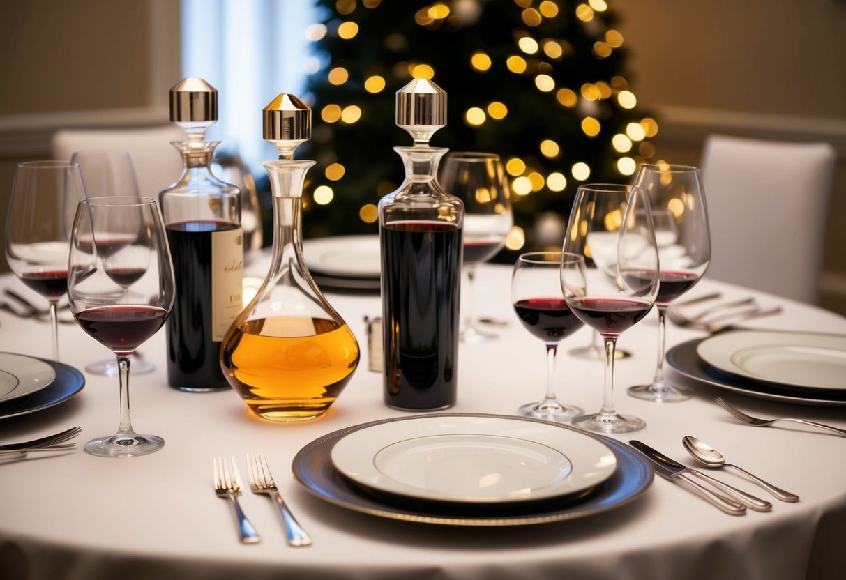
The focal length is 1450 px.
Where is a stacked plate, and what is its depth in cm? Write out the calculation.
Pixel: (471, 469)
Endpoints: (293, 464), (651, 475)
Size in the image = √((651 − 293)² + (475 − 464)²) = 358 px
Actual size ≈ 30.8 cm
Depth = focal length × actual size / size in the image = 1450 × 30.8 / 358 = 124.7 cm
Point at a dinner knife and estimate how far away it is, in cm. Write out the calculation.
Pixel: (682, 475)
Endpoints: (628, 441), (742, 514)
Size in the image = √((742 − 628)² + (514 − 441)²) = 135 px
Actual size ≈ 12.0 cm
Depth = focal length × actual size / size in the image = 1450 × 12.0 / 135 = 128.9 cm
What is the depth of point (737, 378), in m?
1.530
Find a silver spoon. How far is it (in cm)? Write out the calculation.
Pixel: (720, 461)
Endpoints: (682, 440), (797, 500)
Size in the image = √((797 − 682)² + (500 − 440)²) = 130 px
Actual size ≈ 12.0 cm
Depth = focal length × actual size / size in the image = 1450 × 12.0 / 130 = 133.8 cm
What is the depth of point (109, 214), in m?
1.316
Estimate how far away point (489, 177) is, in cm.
181.0
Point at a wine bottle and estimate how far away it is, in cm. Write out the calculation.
Pixel: (199, 246)
Endpoints: (197, 79), (202, 390)
Size in the image = √((202 − 197)² + (390 − 79)²) = 311 px
Actual size ≈ 32.7 cm
Depth = focal length × actual size / size in the image = 1450 × 32.7 / 311 = 152.5 cm
